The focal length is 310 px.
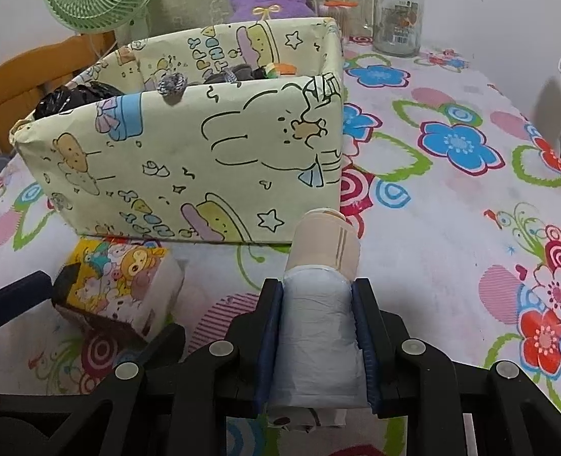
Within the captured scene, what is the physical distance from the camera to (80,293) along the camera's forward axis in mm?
143

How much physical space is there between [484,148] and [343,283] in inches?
8.44

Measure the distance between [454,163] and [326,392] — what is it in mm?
210

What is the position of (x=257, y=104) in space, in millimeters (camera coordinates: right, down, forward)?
(-9, -46, 112)

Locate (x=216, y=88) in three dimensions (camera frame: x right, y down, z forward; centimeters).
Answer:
(-2.6, -5.3, 11.1)

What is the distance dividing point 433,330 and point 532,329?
0.199ft

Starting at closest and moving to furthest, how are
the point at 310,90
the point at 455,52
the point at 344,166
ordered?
the point at 310,90
the point at 344,166
the point at 455,52

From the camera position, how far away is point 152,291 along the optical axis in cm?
14.3

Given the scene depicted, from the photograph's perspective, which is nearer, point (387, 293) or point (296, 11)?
point (387, 293)

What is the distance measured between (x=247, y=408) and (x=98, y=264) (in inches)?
5.11

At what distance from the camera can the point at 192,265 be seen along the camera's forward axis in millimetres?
179

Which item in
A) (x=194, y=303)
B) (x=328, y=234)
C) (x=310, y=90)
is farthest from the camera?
(x=194, y=303)

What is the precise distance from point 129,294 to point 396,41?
47.3 centimetres

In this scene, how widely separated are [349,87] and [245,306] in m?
0.28

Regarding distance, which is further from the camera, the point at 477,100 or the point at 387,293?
the point at 477,100

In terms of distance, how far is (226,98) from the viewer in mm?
111

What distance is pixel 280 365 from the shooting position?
92mm

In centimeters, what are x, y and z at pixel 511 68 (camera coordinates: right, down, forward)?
(50.5, -35.2, 48.4)

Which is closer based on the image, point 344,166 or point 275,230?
point 275,230

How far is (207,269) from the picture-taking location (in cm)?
17.6

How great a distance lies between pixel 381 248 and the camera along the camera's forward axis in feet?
0.56

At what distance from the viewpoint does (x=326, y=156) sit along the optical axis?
5.04 inches

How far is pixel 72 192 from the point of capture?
6.43 inches
